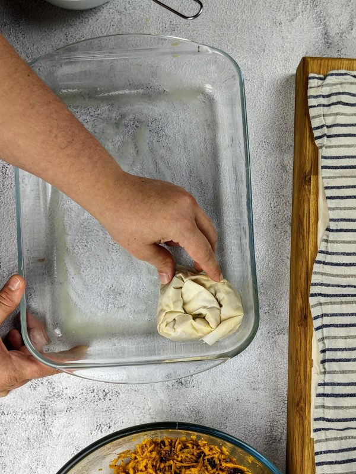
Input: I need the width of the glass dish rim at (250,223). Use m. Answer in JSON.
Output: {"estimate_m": 0.250}
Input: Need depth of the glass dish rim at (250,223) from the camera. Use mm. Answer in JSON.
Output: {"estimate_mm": 697}
